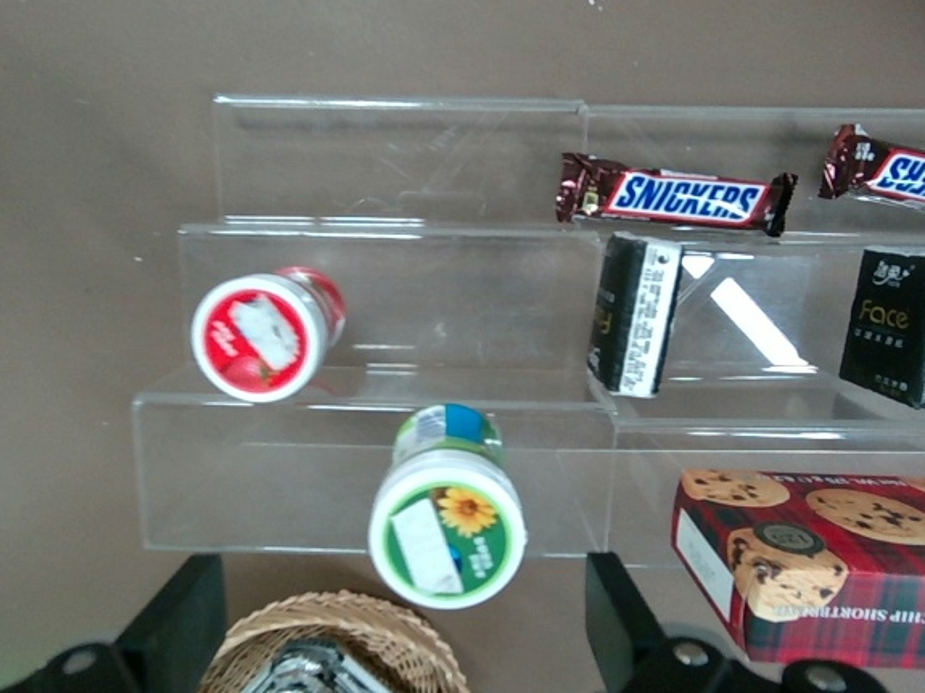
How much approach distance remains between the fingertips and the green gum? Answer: 5.6 cm
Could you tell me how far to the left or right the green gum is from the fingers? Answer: 1.0 cm to the right
